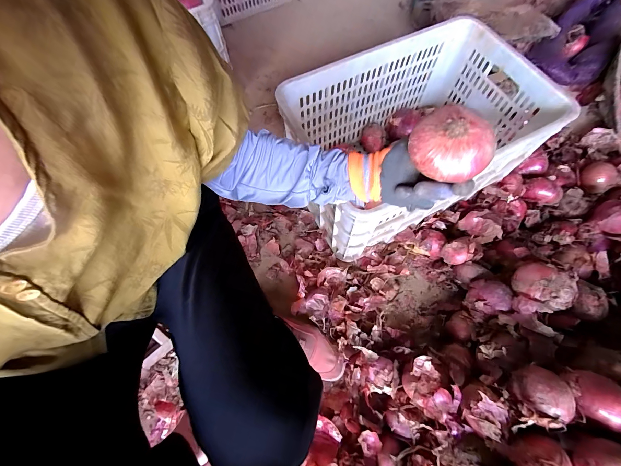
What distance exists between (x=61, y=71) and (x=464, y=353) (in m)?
0.72

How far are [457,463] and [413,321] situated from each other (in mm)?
265

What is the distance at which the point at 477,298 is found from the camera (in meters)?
0.58

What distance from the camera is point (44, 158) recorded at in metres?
0.15

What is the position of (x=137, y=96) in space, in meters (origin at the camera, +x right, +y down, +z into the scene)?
(-0.120, -0.095, 0.189)

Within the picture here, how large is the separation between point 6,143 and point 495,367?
2.283 feet

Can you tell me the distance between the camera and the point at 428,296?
2.258 feet

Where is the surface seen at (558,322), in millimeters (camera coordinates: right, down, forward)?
(481, 174, 529)

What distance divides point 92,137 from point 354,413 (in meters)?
0.66

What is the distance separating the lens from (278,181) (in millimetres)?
373

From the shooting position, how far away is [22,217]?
0.18 metres

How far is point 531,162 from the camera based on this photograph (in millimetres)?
740

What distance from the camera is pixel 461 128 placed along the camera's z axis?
277 mm

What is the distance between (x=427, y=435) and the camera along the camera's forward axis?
53.3 cm

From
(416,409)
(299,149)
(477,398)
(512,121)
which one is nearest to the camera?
(299,149)

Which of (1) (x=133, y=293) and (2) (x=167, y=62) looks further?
(1) (x=133, y=293)

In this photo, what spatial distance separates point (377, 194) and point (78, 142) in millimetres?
296

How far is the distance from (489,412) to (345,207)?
0.42m

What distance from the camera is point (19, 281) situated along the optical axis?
0.617 feet

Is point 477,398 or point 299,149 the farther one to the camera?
point 477,398

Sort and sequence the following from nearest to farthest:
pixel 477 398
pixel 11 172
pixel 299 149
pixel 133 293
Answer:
pixel 11 172
pixel 133 293
pixel 299 149
pixel 477 398

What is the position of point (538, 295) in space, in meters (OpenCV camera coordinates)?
(0.441, 0.121, 0.529)

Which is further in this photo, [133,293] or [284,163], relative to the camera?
[284,163]
